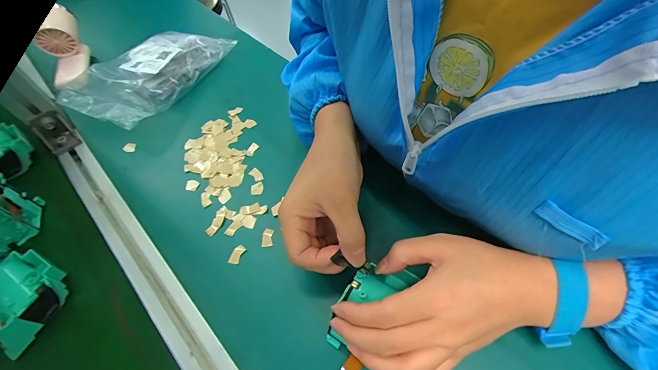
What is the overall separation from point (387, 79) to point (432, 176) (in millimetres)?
85

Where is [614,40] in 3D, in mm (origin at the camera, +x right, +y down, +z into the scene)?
(128, -65, 148)

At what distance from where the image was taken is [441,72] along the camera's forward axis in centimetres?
22.7

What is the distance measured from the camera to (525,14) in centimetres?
17.9

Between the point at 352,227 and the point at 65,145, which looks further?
the point at 65,145

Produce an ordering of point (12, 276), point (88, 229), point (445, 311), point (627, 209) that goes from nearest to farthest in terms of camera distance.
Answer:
point (627, 209) < point (445, 311) < point (12, 276) < point (88, 229)

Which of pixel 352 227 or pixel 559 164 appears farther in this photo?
pixel 352 227

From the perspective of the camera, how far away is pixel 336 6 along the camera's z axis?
0.27 meters

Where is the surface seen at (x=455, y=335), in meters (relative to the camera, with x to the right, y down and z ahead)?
(0.087, 0.105, 0.230)

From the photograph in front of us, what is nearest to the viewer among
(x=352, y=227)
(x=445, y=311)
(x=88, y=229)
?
(x=445, y=311)

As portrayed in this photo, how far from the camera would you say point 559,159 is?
0.648 feet

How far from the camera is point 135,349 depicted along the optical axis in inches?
13.12

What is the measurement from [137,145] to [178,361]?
0.27m

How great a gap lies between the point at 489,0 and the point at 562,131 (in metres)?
0.09

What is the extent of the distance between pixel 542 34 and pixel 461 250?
0.15 metres

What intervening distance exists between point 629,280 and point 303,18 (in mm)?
379

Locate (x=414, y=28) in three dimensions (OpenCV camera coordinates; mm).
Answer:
(52, -96, 204)

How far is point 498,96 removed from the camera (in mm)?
187

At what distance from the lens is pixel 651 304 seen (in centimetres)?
22.9

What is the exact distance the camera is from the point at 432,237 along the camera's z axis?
27.0 cm

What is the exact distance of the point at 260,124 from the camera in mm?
449

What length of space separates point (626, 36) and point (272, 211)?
12.35 inches

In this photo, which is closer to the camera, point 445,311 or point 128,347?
point 445,311
